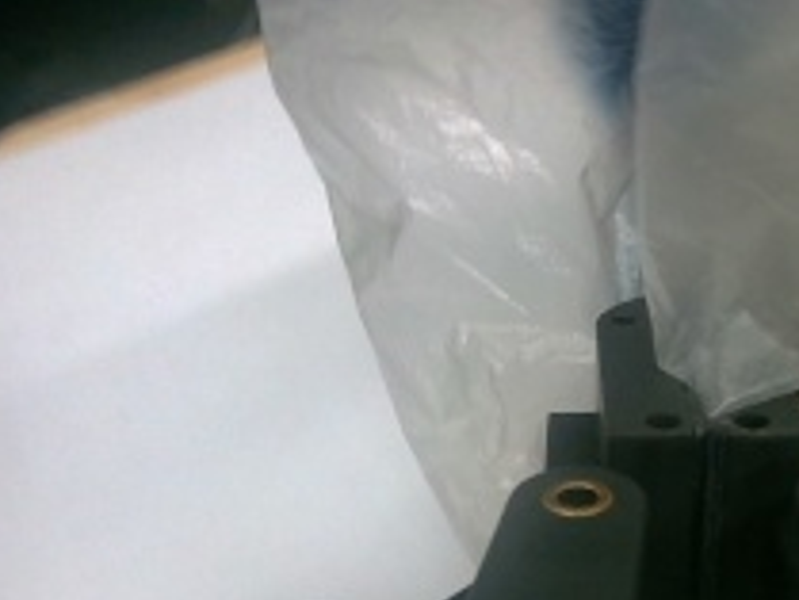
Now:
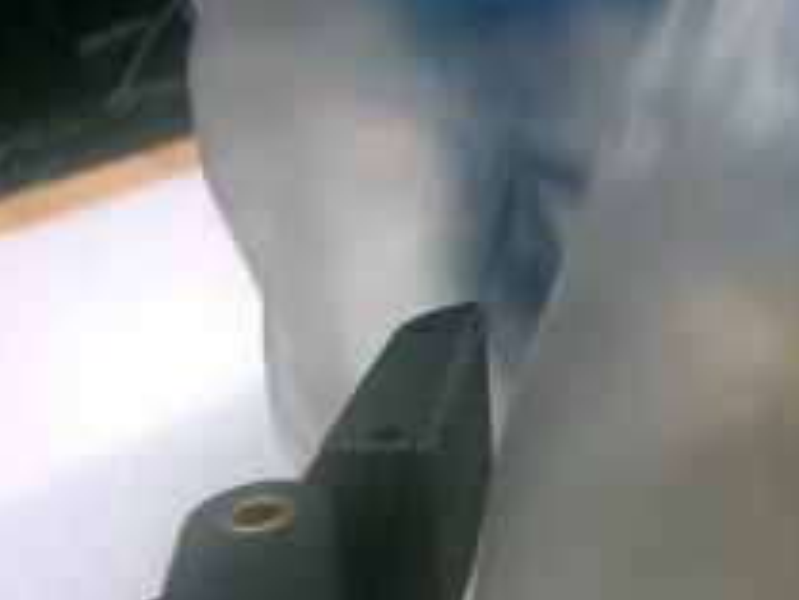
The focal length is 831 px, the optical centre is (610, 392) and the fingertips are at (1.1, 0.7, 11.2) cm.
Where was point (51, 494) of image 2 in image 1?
[186, 326]
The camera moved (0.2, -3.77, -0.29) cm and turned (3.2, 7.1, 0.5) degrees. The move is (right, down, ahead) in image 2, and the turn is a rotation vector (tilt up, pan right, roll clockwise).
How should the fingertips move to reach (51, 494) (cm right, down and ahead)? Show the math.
In image 1: (186, 326)
Lens distortion: small
Corrected for the turn = (186, 326) rotated by (-3.2, -7.1, -0.5) degrees = (48, 374)
Parallax in y = 374 − 494 = -120 px
Pixels from centre = 374 − 392 = -18 px
Depth = (focal length × move down − pixels from centre × move ahead) / parallax = (831 × (-3.77) − (-18) × (-0.29)) / (-120) = (-3132.87 − 5.22) / (-120) = -3138.09 / (-120) = 26.2 cm
Right of the camera ≈ -17.8 cm
Down from the camera ≈ 3.3 cm
From the fingertips = (right, down, depth) − fingertips = (-17.8, 3.3, 26.2) − (1.1, 0.7, 11.2) = (-18.9, 2.6, 15.0) cm
Between the fingers? no
